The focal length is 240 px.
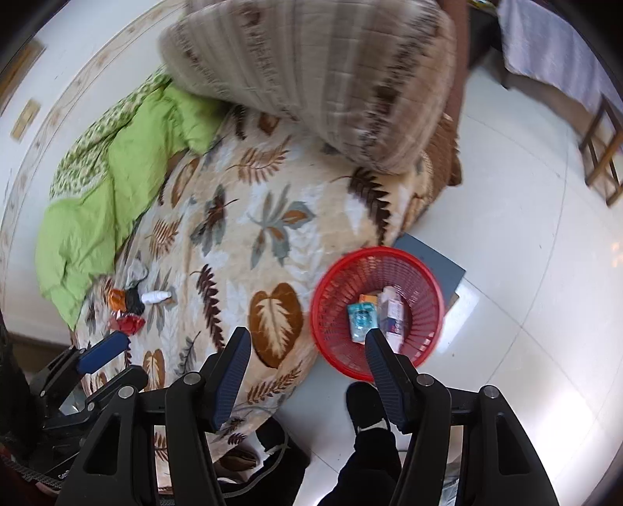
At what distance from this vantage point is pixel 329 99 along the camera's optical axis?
28.4 centimetres

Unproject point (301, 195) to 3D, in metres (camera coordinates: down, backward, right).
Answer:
(-0.145, -0.458, -0.011)

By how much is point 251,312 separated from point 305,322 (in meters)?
0.099

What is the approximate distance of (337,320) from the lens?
0.455 m

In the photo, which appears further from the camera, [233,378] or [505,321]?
[505,321]

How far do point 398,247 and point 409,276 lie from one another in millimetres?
158

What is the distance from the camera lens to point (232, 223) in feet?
1.653

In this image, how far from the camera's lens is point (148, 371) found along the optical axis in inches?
18.51

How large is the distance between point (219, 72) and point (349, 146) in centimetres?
39.3

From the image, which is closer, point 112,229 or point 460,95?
point 460,95

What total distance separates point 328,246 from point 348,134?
19.3cm

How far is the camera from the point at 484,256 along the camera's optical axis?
0.663m

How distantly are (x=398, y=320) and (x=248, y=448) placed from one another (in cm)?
77.8

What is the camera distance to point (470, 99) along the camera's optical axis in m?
0.834

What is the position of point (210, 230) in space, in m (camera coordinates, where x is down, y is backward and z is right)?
(-0.088, -0.520, -0.225)

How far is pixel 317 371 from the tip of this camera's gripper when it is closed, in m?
0.696

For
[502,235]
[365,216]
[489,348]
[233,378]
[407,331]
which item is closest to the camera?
[233,378]

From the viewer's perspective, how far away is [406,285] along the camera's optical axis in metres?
0.437

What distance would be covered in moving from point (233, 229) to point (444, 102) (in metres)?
0.472

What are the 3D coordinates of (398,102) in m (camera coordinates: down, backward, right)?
(-0.202, -0.225, 0.111)

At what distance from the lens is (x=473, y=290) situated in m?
0.652

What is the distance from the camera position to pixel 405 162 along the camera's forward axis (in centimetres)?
33.7

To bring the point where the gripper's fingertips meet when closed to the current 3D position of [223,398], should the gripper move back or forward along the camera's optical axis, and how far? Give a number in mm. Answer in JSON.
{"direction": "back", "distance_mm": 52}

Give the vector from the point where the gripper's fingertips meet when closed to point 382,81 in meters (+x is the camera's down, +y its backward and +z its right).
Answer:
(-0.259, -0.079, 0.088)

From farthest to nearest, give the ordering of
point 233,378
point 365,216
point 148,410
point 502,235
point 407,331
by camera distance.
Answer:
point 502,235, point 407,331, point 365,216, point 233,378, point 148,410

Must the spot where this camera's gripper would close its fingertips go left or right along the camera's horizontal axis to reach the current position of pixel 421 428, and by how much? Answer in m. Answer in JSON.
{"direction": "right", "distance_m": 0.033}

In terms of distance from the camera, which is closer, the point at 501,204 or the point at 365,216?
the point at 365,216
